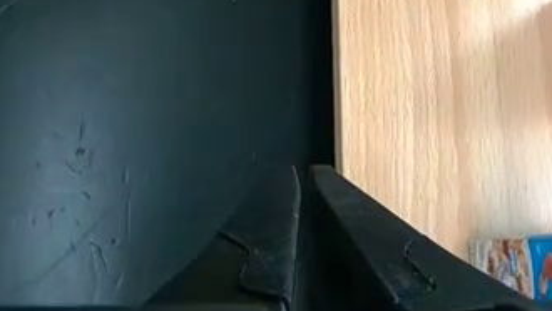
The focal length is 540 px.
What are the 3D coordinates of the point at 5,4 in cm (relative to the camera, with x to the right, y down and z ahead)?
(-15.0, -8.4, 29.1)

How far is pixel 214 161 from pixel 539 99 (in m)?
0.178

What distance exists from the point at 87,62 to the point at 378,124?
161 mm

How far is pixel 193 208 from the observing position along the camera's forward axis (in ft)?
0.974

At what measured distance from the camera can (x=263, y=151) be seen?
30.8 centimetres

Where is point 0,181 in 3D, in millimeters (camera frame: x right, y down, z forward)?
(-143, 13, 281)

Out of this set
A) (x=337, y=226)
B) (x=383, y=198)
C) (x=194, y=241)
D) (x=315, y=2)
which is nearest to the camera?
(x=337, y=226)

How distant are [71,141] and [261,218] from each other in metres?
0.234

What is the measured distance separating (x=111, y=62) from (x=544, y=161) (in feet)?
0.783

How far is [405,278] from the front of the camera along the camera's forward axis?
66 mm

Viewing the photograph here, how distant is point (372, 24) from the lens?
282 mm

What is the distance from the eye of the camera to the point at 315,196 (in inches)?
3.73

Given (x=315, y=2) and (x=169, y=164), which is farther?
(x=315, y=2)

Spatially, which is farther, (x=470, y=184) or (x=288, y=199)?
(x=470, y=184)

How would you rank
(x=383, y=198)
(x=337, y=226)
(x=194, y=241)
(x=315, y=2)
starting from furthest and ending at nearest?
(x=315, y=2) > (x=194, y=241) > (x=383, y=198) > (x=337, y=226)

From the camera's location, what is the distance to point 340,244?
0.267ft

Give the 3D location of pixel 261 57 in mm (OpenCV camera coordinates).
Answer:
(-8, -57, 314)

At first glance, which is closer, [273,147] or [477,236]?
[477,236]

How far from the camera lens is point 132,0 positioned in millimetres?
304

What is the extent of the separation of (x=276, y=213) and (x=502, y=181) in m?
0.231

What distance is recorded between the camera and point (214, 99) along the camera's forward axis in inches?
12.06

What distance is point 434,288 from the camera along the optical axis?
64 mm

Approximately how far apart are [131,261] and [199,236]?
0.037 m
